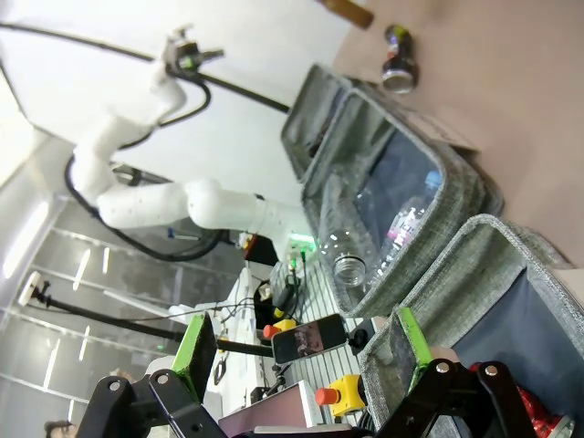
What distance is the spot at 301,304 from the camera at?
(1) 39 inches (2) 20 inches
=> 1
Is the spot at 84,266 out past 260 inches from the camera?
(1) No (2) Yes
=> 1
Which is the far one, the spot at 416,411 or the spot at 129,357?
(1) the spot at 129,357 (2) the spot at 416,411
=> 1
For the log: distance between the spot at 301,304 and the spot at 364,119?
(1) 24 inches (2) 36 inches
=> 1
Give an estimate of the distance between the spot at 127,20 and the spot at 41,208.
(1) 189 inches (2) 341 inches (3) 104 inches
=> 3
How much farther from the viewer is the spot at 41,208 than the spot at 364,119?
(1) 324 inches (2) 87 inches (3) 168 inches
=> 2
